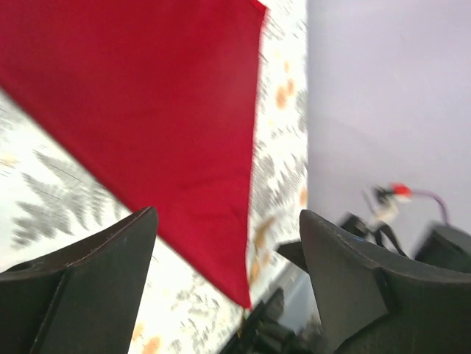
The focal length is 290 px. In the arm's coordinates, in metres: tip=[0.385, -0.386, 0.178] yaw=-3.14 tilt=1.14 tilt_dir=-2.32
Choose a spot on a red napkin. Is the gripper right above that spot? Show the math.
Red napkin: at (143, 86)
Spot straight below the gripper: (76, 186)
Gap right in the picture: about 0.064 m
Gap up in the picture: about 0.085 m
Picture right, in the arm's axes = (cos(yaw), sin(yaw)) = (cos(-3.14), sin(-3.14)) = (-1.000, -0.002)
Picture up, in the arm's axes = (-sin(yaw), cos(yaw)) = (0.002, -1.000)
Move = gap right * picture right + gap up * picture up = 0.064 * (-1.000, -0.002) + 0.085 * (0.002, -1.000) = (-0.064, -0.085) m
Target = tip + move = (0.385, -0.386) + (-0.064, -0.085) = (0.321, -0.471) m
Distance to move = sqrt((-0.064)^2 + (-0.085)^2) = 0.106 m
Lined up (within 0.02 m)? 0.106 >= 0.02, so no
